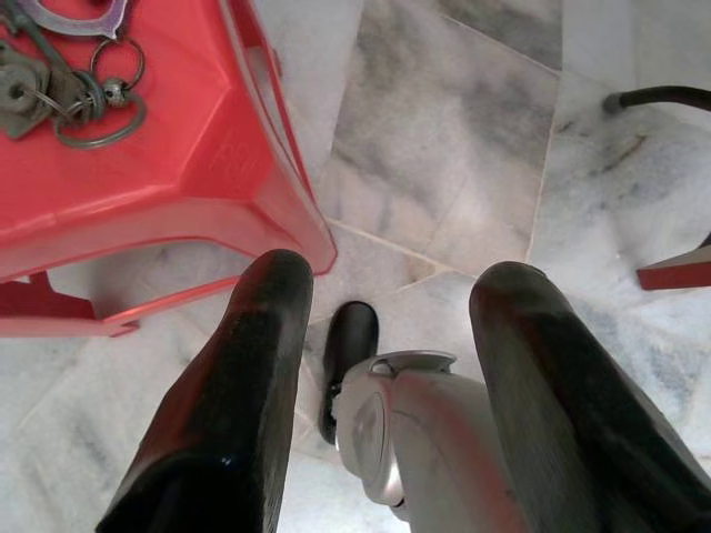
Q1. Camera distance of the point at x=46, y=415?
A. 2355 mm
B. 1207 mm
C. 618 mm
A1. C

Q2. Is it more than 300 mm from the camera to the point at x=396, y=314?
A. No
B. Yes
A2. B

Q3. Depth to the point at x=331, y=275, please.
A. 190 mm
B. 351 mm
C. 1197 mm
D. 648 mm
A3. D

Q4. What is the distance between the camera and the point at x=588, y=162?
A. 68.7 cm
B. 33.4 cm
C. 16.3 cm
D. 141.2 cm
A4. A

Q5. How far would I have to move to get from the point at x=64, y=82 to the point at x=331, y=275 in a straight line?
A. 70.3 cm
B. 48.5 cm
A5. B

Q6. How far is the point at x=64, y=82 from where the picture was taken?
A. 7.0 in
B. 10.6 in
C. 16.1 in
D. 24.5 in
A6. A

